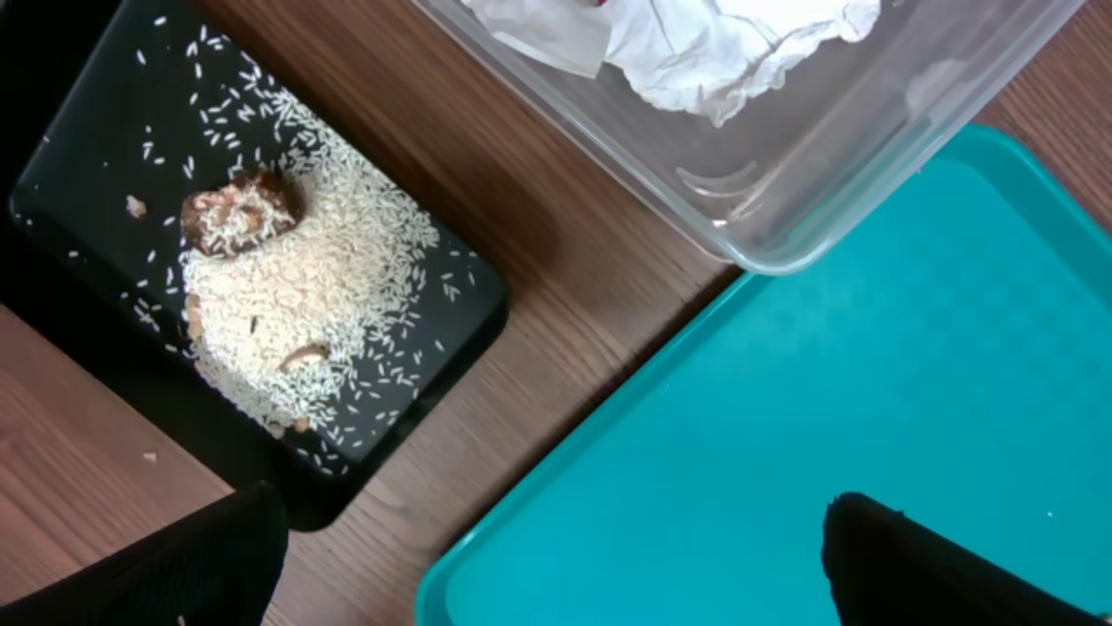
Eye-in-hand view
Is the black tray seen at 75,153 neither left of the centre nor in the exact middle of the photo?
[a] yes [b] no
b
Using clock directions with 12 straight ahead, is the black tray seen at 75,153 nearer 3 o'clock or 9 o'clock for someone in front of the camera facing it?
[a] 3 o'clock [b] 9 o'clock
a
